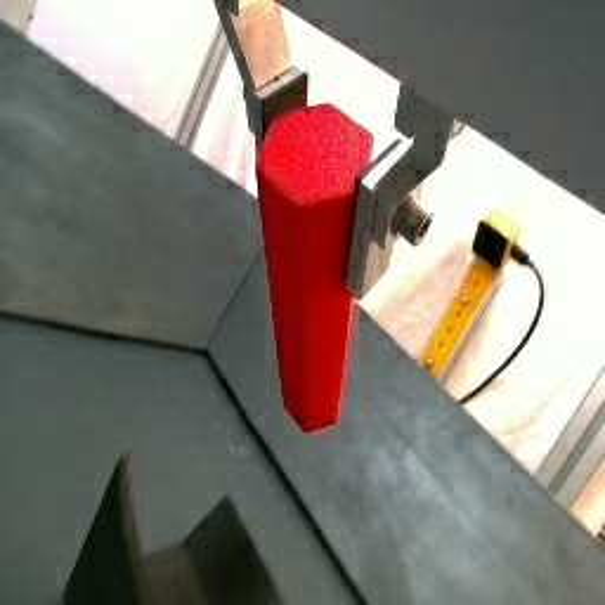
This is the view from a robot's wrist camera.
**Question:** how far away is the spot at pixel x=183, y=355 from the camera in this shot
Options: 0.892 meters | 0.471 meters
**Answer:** 0.471 meters

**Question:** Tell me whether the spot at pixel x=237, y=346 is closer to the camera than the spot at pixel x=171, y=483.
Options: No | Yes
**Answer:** No

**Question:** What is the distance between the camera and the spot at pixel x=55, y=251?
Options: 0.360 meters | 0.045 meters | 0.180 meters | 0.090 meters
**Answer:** 0.360 meters

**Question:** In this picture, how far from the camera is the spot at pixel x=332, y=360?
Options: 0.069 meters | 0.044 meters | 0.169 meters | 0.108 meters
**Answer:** 0.169 meters

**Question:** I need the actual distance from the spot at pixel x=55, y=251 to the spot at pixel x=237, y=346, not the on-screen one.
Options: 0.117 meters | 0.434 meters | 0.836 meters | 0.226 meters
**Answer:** 0.226 meters

